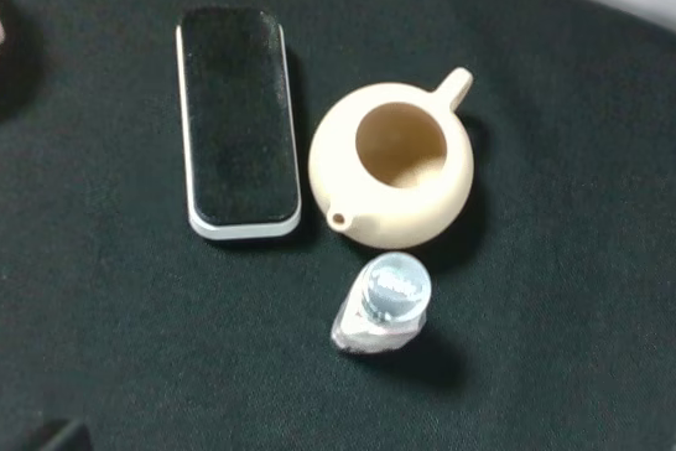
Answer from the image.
Q: How much is the width of the black eraser seen at (238,123) (centimetres)? No need to be exact.
A: 6
Q: What's your best estimate of how long the black eraser seen at (238,123) is (centimetres)? No need to be exact.
A: 13
Q: Which of the small bottle seen at (385,300) or the cream teapot seen at (394,164) is the shorter distance from the camera?
A: small bottle
